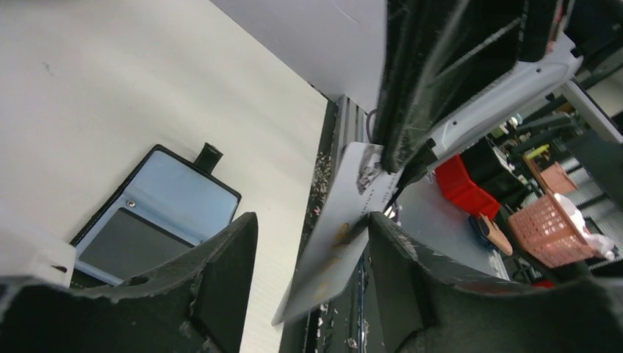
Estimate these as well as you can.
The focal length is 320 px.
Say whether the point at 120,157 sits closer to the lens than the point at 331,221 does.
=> no
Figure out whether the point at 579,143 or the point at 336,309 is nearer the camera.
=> point at 336,309
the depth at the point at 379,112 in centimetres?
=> 13
